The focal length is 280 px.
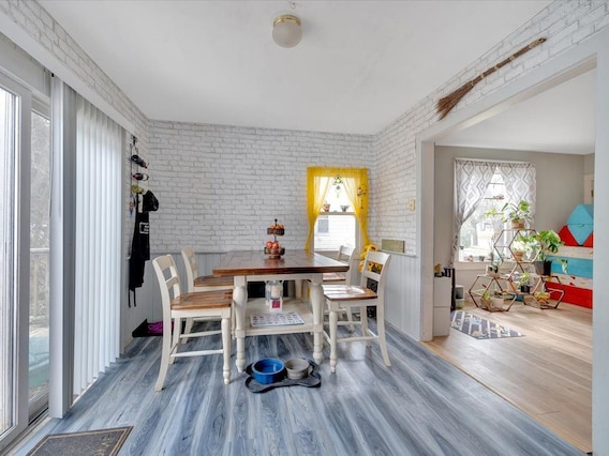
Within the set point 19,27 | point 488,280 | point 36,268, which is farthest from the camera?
point 488,280

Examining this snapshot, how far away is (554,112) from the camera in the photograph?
3385 mm

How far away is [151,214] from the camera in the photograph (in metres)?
3.59

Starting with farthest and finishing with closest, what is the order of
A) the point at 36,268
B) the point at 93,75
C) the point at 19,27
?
the point at 93,75, the point at 36,268, the point at 19,27

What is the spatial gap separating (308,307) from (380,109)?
7.81 feet

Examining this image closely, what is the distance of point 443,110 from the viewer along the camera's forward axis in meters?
2.73

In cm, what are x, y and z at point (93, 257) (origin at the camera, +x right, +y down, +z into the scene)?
(-171, 24, 223)

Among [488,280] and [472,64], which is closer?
[472,64]

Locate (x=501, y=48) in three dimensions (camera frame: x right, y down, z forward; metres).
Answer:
(1.45, -1.32, 2.13)

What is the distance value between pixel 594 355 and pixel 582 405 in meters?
0.81

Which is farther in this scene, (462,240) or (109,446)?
(462,240)

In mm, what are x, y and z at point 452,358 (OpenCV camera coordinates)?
(1386, 1222, 2694)

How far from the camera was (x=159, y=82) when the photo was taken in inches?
104

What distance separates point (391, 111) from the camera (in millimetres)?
3381

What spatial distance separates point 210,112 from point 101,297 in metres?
2.30

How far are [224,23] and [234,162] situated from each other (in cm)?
204

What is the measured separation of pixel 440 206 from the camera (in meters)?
4.73

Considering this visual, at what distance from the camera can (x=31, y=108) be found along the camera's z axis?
167 cm

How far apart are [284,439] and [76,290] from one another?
5.78ft

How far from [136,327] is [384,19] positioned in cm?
363

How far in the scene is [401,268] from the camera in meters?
3.42

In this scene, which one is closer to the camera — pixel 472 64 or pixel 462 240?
pixel 472 64

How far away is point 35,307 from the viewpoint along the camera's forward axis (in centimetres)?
181
